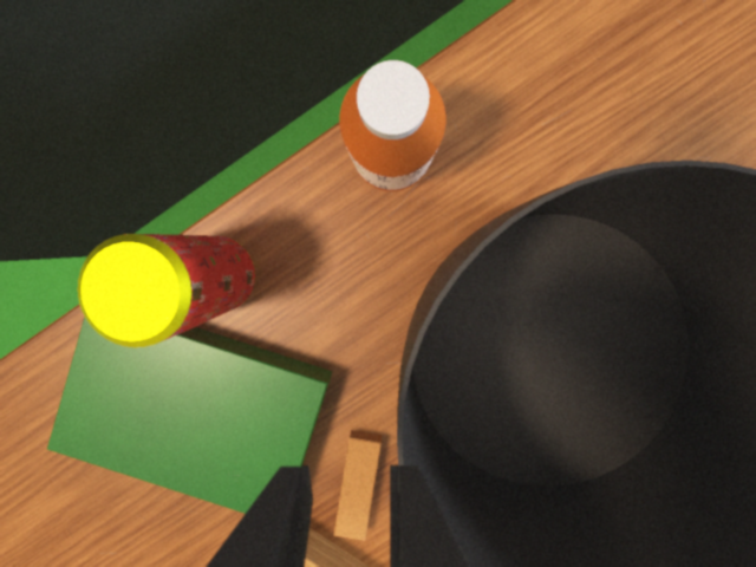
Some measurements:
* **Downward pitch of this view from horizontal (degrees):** 85
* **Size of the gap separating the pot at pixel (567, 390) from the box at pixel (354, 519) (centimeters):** 3
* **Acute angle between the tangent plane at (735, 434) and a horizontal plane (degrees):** 86
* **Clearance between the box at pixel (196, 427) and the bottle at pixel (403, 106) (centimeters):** 13
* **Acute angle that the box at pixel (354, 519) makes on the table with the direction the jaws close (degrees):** 80
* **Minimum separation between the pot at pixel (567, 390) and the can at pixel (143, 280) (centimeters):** 10
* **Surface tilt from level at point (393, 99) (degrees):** 0
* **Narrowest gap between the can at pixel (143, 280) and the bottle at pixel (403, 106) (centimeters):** 9
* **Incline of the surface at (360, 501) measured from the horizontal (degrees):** 0
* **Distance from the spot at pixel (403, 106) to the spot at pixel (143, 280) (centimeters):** 14
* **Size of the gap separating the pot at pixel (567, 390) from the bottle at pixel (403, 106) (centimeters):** 4
